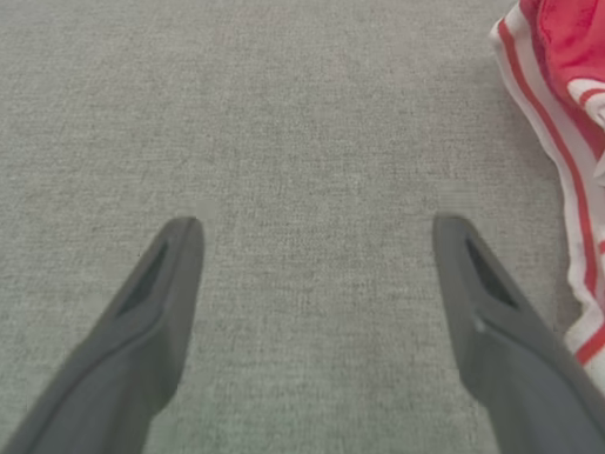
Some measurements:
The 3D distance between the spot at 415,145 and the spot at 563,235 comes to 60 millimetres.
Relative to the camera, the spot at 446,132 sits at a depth of 214 millimetres.
The spot at 53,153 appears at a camera distance of 228 millimetres.
The estimated depth of the spot at 516,188 from the camera is 193 millimetres.
From the viewpoint of this photo, the spot at 563,235 is 181 millimetres away.
As for the spot at 415,145 and the spot at 481,27, the farther away is the spot at 481,27.
The z-distance from the camera to the spot at 382,133 is 217 millimetres.
Straight-line distance, the spot at 53,153 to the spot at 481,27: 199 millimetres.
